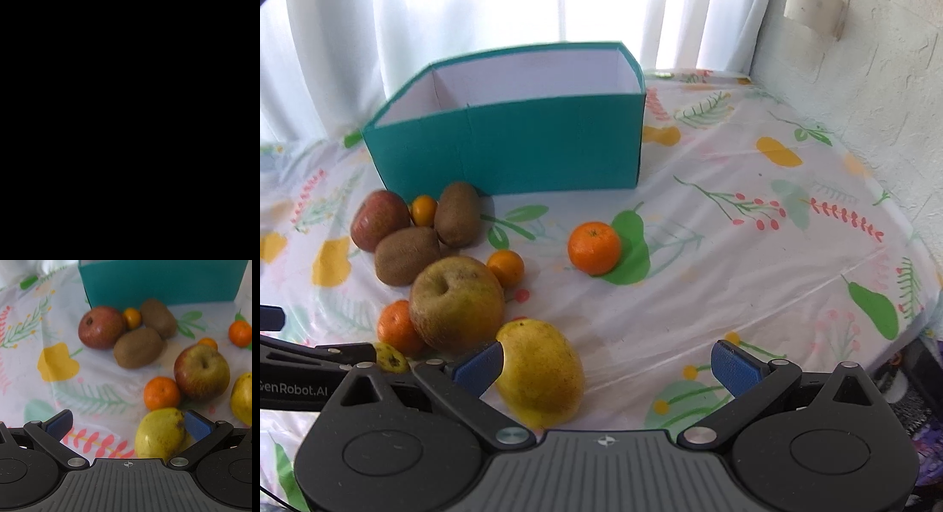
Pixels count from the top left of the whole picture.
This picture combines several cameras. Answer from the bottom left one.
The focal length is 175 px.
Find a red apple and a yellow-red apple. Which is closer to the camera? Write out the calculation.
Red apple: at (100, 327), depth: about 22.1 cm
Yellow-red apple: at (202, 371), depth: about 17.3 cm
Comparison: 17.3 < 22.1
Closer to the camera: yellow-red apple
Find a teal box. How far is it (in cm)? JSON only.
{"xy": [162, 278], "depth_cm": 23.4}
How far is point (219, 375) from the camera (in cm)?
16.9
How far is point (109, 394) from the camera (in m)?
0.231
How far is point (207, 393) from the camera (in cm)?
17.1
